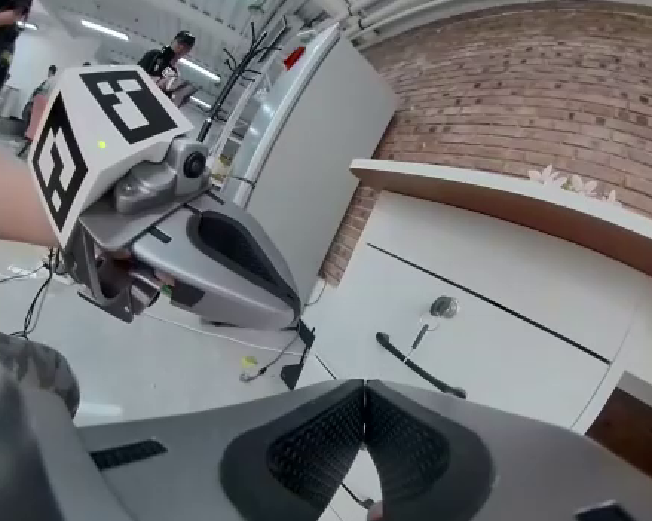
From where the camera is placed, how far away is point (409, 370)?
0.21 m

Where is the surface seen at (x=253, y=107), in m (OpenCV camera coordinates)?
(-0.777, -1.534, 2.048)

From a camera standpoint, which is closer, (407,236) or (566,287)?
(566,287)

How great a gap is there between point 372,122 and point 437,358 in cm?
124.0

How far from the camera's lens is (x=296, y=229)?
111.7 cm

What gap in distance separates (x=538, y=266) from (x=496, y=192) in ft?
0.26

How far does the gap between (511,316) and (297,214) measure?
1.02 m

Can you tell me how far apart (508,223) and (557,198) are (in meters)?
0.07

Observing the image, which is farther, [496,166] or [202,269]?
[496,166]

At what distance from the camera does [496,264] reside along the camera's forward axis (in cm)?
17.3

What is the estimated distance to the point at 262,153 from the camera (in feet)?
2.95

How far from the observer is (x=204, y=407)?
2.014 ft

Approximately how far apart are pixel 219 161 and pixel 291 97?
4.652 feet

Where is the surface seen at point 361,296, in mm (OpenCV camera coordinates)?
(47, 47, 293)

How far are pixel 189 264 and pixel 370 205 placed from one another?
1.14m

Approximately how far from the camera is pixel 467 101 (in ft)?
2.78

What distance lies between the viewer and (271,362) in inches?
37.90

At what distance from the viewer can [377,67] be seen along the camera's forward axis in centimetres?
154.9

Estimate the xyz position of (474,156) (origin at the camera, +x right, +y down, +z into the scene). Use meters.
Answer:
(0.606, -0.451, 0.772)

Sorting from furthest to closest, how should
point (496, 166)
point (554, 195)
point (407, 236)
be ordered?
point (496, 166) → point (407, 236) → point (554, 195)

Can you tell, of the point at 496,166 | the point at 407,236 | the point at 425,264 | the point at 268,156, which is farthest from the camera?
the point at 268,156

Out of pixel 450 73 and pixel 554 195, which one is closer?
pixel 554 195

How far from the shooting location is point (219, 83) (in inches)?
177.30
